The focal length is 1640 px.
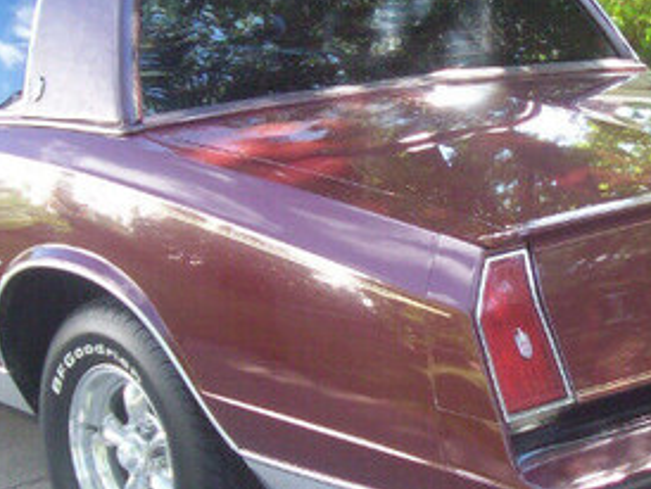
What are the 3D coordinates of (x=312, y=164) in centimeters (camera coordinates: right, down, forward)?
(-3, -18, 374)

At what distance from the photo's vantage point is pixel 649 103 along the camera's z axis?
14.7 ft

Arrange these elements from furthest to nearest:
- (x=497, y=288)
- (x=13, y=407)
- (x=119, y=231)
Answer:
1. (x=13, y=407)
2. (x=119, y=231)
3. (x=497, y=288)

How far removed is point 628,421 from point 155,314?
3.85ft

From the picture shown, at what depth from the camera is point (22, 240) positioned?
4.30 meters

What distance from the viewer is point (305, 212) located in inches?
140

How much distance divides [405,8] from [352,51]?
28 cm

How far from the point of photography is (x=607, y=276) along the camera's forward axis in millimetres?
3344

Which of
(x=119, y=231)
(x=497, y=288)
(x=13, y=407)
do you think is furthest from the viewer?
(x=13, y=407)

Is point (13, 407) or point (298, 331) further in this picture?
point (13, 407)

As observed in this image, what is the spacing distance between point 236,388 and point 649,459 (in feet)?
3.17

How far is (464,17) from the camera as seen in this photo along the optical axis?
4.86 meters

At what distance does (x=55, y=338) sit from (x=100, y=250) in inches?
15.3

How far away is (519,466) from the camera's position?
3.14 m

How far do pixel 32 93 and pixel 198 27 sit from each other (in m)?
0.49

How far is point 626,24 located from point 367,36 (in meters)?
9.30

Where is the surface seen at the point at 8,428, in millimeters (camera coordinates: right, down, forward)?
(-1108, 645, 5755)

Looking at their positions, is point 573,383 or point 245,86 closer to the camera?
point 573,383

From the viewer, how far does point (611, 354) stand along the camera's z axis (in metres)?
3.33

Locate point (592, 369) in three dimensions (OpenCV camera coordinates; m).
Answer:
(0.54, 0.25, 3.29)

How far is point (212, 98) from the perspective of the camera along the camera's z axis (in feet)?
14.0

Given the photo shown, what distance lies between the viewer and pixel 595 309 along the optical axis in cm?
332

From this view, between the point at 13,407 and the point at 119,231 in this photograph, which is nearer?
the point at 119,231
